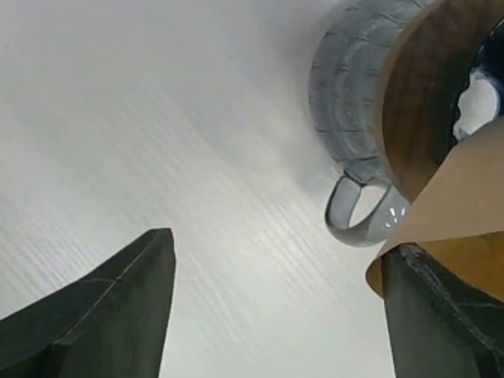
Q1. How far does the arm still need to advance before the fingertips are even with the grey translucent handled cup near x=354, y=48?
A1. Roughly 149 mm

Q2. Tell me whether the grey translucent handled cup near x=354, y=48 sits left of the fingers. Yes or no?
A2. No

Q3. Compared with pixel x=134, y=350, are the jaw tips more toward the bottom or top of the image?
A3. Top

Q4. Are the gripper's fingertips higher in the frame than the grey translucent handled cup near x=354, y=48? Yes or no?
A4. No

